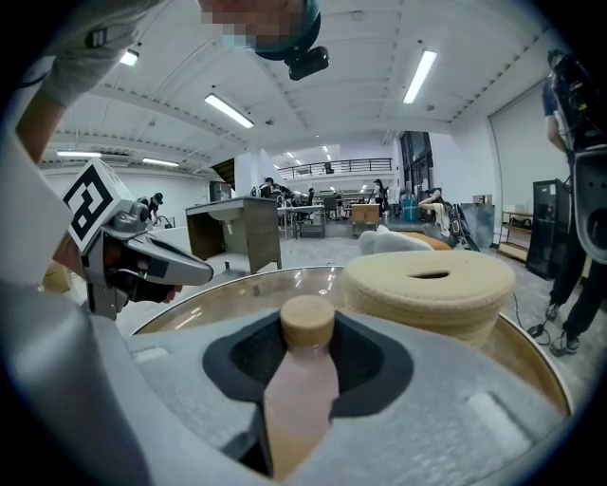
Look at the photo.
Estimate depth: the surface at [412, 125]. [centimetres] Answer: about 248.7 cm
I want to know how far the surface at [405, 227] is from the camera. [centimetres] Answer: about 305.5 cm
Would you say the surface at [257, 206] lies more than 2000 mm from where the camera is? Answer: no
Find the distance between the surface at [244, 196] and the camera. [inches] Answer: about 37.4 in
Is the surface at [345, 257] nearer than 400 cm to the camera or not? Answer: yes
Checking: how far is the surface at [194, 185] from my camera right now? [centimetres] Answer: about 514.5 cm
